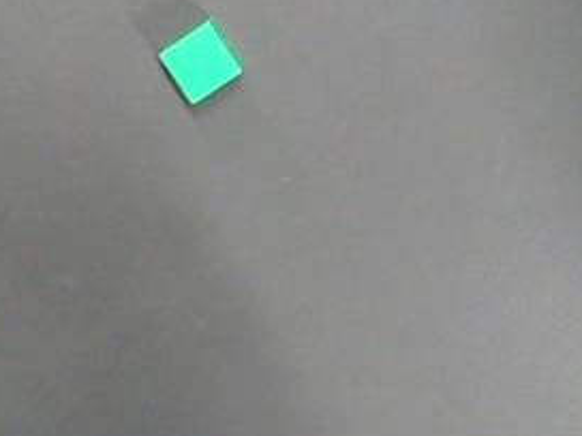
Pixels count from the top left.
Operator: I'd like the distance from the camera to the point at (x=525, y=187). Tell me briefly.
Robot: Depth: 54.3 centimeters.
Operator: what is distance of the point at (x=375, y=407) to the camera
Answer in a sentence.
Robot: I'd say 58.6 centimeters.
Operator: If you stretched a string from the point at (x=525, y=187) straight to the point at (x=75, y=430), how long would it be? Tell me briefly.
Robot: ~34.7 centimeters
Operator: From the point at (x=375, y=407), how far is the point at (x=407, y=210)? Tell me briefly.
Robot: About 14.4 centimeters, straight-line.
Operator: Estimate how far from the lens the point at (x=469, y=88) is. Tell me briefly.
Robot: Roughly 52.2 centimeters.
